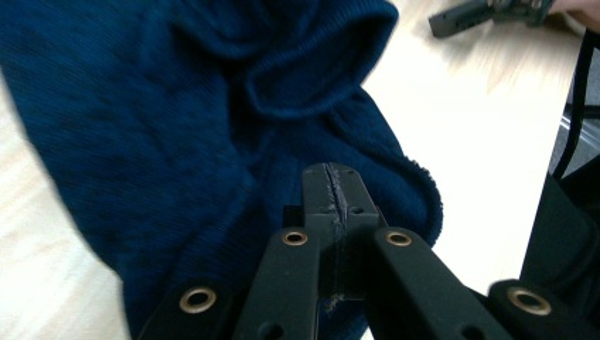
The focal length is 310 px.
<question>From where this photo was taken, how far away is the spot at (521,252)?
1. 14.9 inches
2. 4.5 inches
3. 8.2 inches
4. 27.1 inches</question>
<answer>3. 8.2 inches</answer>
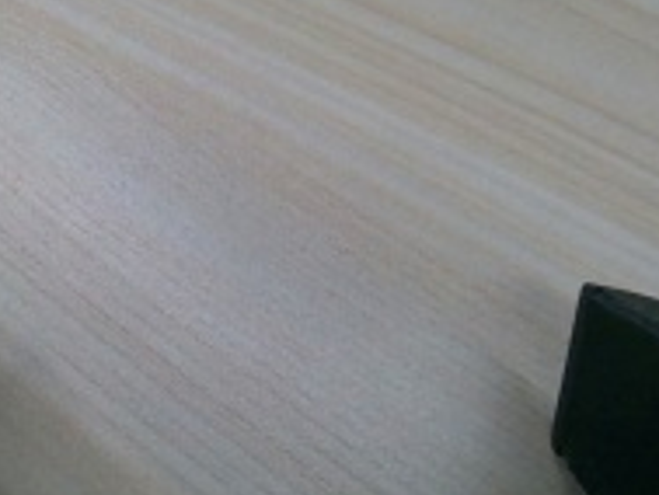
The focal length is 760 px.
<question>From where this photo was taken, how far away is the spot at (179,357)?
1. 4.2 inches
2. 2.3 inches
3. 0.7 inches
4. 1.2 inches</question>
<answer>1. 4.2 inches</answer>
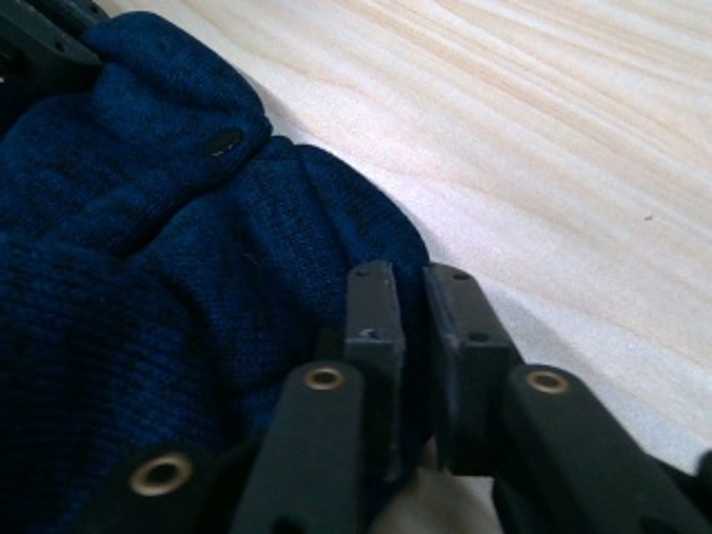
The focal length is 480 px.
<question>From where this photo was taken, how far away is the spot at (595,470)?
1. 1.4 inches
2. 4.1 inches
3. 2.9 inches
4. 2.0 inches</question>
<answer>4. 2.0 inches</answer>
